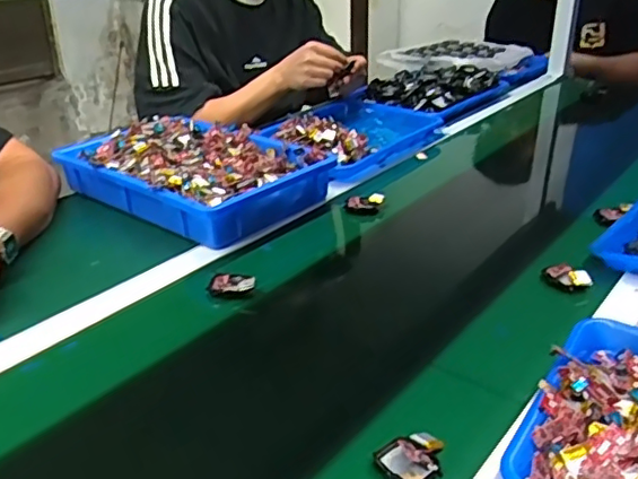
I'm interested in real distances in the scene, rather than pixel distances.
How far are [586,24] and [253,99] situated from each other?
110.8 cm

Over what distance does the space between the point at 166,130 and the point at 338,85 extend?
33.7 cm

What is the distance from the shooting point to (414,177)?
80.45 inches

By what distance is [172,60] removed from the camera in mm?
1226

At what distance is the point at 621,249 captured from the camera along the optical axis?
0.75 m

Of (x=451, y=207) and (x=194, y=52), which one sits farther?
(x=451, y=207)

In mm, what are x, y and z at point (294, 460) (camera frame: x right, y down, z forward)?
(-91, 806, 2360)

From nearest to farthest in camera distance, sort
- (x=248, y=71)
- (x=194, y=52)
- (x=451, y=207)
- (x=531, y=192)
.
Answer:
(x=194, y=52), (x=248, y=71), (x=531, y=192), (x=451, y=207)

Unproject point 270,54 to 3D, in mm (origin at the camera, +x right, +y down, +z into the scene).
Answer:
(-106, -403, 1410)

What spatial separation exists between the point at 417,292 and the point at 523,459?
5.854 feet

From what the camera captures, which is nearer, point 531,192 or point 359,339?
point 531,192

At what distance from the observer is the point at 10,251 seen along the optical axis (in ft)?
2.40

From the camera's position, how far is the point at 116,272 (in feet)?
2.50

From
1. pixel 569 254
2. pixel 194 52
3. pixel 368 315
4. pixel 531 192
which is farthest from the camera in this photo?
pixel 368 315

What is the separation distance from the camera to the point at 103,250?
81.7cm

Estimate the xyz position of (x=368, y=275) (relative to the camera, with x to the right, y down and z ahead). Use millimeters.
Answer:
(178, 127, 2315)

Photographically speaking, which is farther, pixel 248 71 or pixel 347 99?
pixel 248 71

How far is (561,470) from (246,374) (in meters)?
1.93

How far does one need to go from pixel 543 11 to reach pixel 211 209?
4.454ft

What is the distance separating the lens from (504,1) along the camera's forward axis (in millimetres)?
1927

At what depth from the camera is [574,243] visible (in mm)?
762

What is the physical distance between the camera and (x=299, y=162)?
92.2 centimetres

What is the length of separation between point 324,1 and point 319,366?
132.1 centimetres
